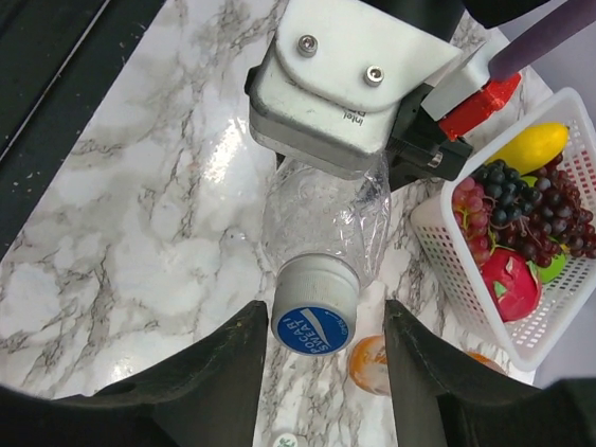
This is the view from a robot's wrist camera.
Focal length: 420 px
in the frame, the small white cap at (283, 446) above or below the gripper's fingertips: Below.
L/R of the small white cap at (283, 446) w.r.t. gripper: Left.
